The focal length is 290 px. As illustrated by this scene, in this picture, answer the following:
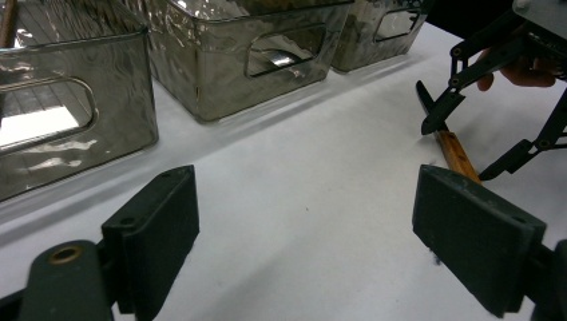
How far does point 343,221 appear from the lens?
180mm

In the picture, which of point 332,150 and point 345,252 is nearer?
point 345,252

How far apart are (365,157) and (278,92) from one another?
0.09m

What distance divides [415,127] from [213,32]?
0.20m

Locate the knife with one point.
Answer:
(458, 154)

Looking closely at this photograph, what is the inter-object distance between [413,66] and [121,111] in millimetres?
342

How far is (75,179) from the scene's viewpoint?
164 mm

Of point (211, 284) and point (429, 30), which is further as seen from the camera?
point (429, 30)

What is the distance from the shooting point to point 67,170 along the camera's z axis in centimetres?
15.9

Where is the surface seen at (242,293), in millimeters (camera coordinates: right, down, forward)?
(-20, 64, 139)

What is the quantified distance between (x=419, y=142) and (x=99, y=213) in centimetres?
24.3

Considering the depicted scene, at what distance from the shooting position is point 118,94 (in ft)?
0.50

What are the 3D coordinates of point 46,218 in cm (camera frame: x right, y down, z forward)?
(-12.0, 2.9, 14.6)

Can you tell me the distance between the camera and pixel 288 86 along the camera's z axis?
0.26 metres

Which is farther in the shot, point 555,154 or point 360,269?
point 555,154

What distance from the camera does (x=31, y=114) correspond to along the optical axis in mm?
190

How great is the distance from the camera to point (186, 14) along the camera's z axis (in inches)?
6.54

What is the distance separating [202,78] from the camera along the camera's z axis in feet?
0.62
